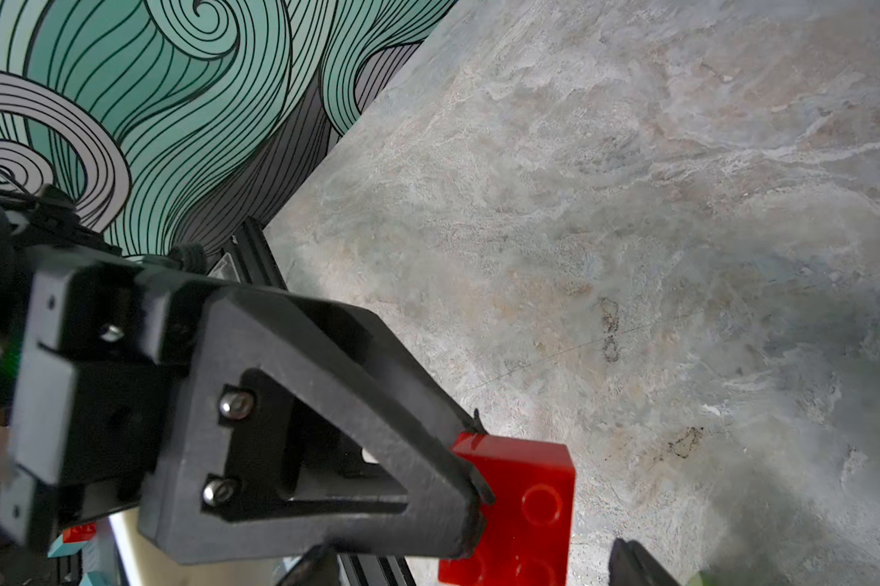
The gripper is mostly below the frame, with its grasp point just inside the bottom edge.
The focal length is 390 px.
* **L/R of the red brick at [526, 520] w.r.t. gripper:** right
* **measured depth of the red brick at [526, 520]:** 4 inches
